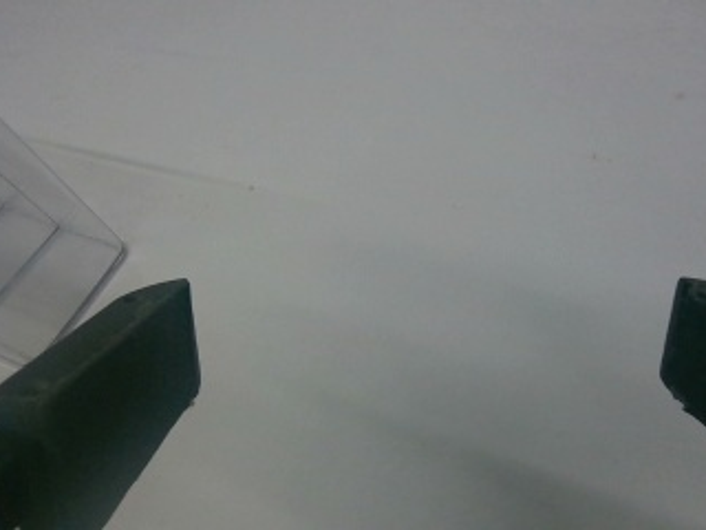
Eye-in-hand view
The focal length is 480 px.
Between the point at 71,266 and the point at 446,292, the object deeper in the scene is the point at 71,266.
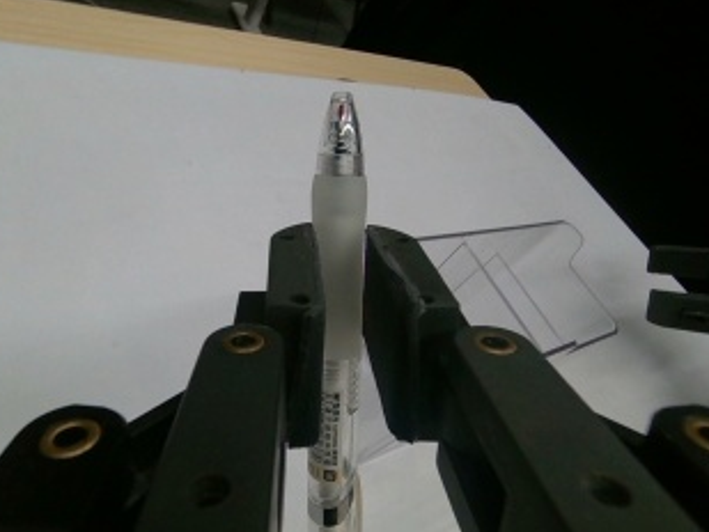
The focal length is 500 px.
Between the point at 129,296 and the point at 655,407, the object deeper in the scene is the point at 655,407.
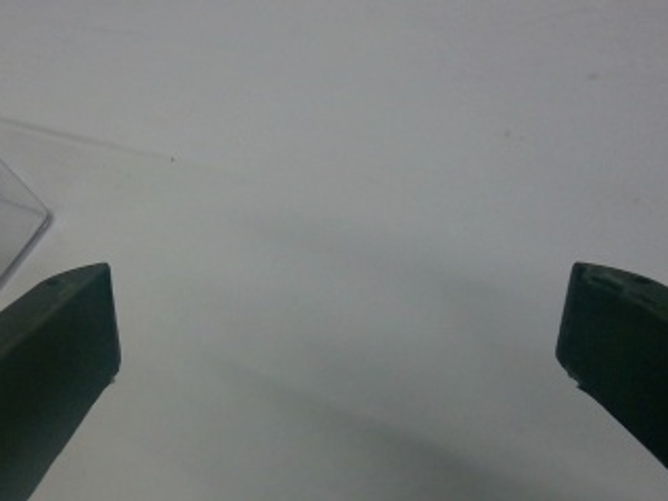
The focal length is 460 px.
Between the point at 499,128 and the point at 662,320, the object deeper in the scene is the point at 499,128.
